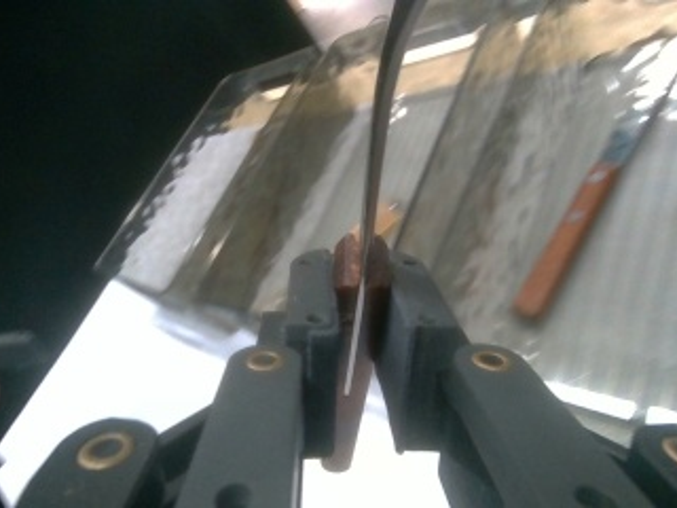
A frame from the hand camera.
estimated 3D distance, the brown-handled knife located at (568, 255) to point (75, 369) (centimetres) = 51
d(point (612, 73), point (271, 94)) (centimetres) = 33
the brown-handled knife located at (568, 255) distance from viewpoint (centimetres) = 25
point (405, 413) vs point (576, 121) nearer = point (405, 413)
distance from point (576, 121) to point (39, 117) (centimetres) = 115
